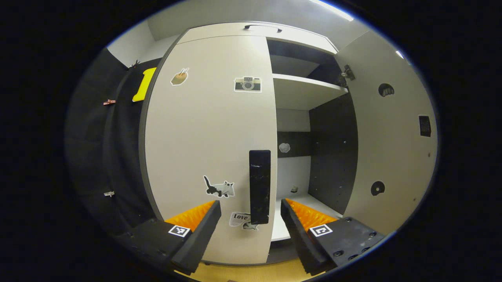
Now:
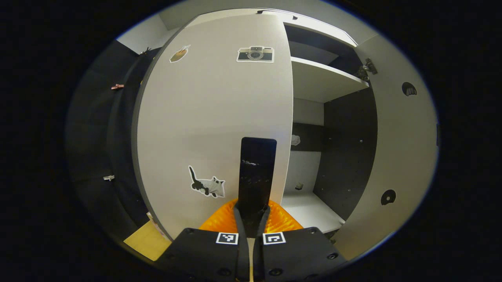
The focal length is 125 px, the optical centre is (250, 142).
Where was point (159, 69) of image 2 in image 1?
[160, 91]
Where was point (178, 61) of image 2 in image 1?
[180, 85]
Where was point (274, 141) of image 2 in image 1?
[269, 151]
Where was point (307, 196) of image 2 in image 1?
[303, 197]
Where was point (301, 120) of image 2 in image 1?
[290, 129]
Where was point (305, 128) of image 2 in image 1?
[293, 136]
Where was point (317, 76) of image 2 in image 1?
[300, 89]
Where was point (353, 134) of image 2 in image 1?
[337, 137]
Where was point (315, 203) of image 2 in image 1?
[311, 202]
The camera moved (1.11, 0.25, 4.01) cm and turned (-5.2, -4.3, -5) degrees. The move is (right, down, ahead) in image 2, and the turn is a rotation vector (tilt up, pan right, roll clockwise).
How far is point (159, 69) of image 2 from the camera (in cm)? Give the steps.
Match in image 1: (160, 91)
Lens distortion: too large to triangulate
Depth by eye ≈ 15.0 cm
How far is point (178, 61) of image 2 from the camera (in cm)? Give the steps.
Match in image 1: (180, 85)
Lens distortion: too large to triangulate
Depth by eye ≈ 15.0 cm
